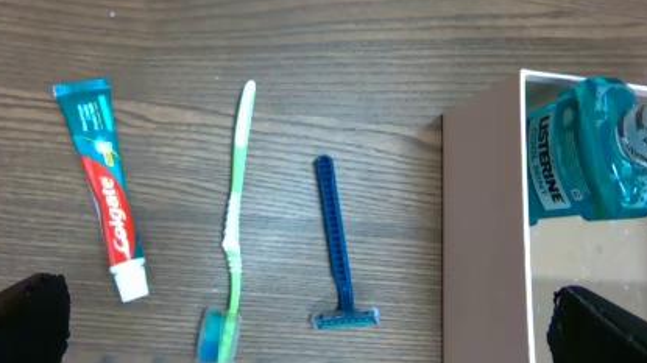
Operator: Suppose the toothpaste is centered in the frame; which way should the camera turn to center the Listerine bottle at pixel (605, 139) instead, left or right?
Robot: right
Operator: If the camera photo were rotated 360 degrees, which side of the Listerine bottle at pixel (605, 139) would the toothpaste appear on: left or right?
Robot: left
